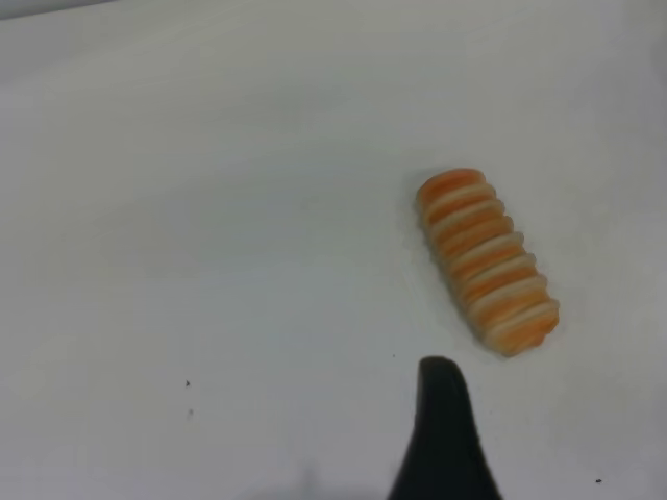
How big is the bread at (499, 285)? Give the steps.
Actual size: about 14.6 cm
Edge pixels: (441, 174), (531, 346)
Size in pixels = sqrt((531 - 441)^2 + (346 - 174)^2) = 194 px
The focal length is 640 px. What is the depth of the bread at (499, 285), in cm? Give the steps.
Distance = focal length * actual size / size in pixels = 640 * 14.6 / 194 = 48.2 cm
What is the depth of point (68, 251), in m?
0.512
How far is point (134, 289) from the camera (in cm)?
50.1
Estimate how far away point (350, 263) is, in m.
0.508
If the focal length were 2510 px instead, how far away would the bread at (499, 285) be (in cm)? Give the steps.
Distance = focal length * actual size / size in pixels = 2510 * 14.6 / 194 = 188.9 cm
